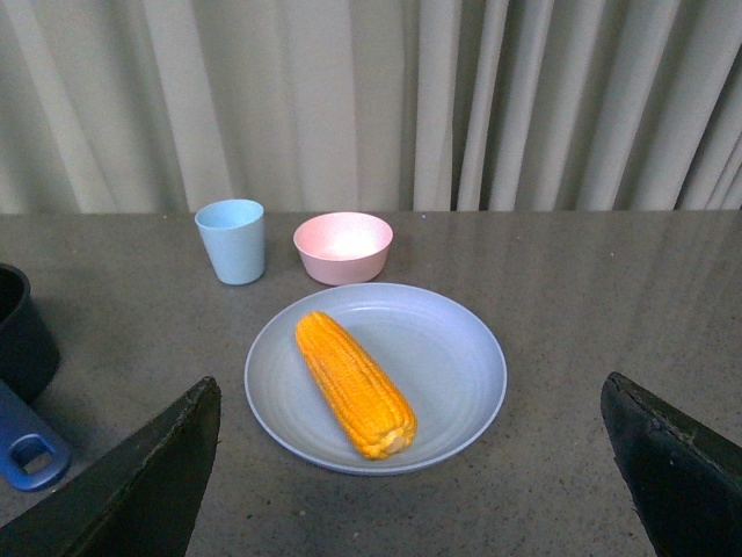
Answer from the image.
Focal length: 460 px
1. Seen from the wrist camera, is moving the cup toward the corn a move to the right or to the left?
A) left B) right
B) right
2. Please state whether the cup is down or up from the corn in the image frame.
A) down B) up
B) up
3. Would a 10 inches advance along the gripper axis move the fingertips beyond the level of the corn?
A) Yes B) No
A) Yes
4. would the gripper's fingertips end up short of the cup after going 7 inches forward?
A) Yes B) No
A) Yes
